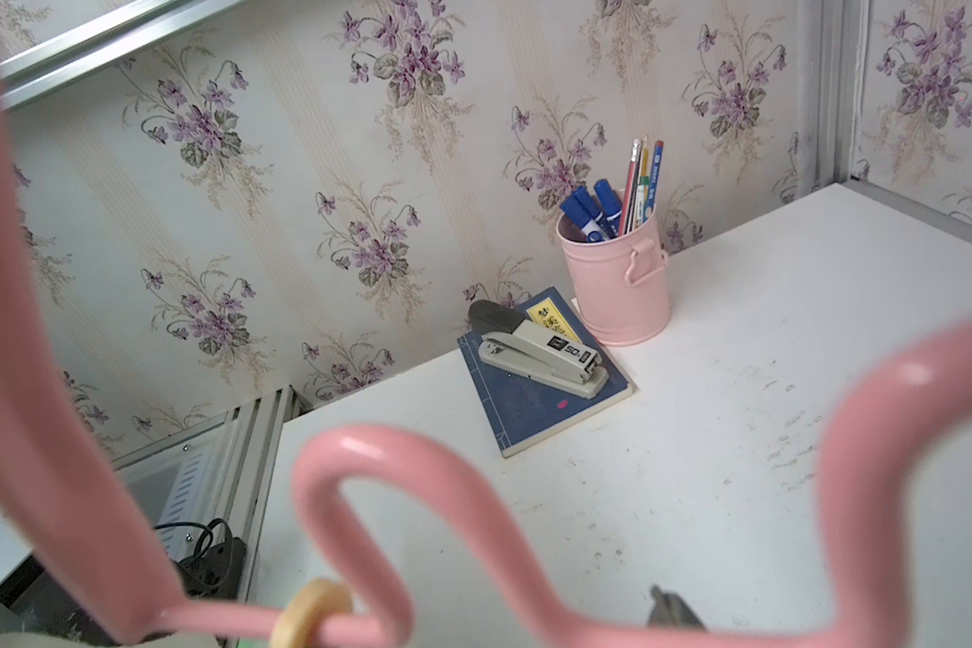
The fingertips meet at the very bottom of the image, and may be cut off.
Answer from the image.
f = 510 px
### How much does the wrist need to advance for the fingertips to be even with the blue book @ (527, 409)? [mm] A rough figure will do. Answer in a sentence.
The blue book @ (527, 409) lies ahead of the gripper tips, along the gripper axis, by 336 millimeters.

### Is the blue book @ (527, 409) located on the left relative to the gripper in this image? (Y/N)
N

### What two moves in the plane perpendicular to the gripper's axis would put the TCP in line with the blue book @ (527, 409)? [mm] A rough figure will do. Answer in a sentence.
In the gripper's own frame, pointing the fingers straight at the blue book @ (527, 409) calls for a shift of 37 millimeters to the right and 190 millimeters down.

